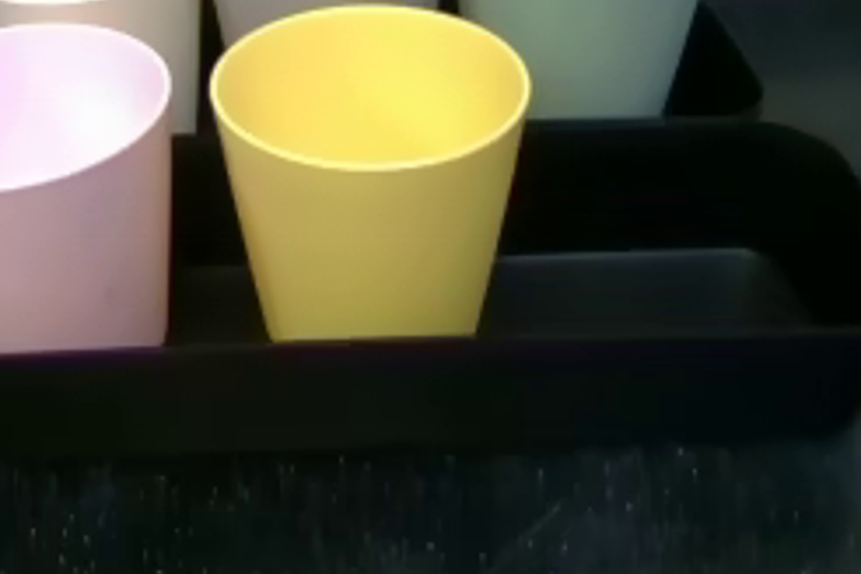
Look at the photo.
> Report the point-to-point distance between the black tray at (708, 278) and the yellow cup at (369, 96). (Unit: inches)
4.6 in
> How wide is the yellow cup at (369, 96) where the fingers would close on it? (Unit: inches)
2.5 in
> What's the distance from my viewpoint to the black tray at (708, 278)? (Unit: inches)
13.0 in
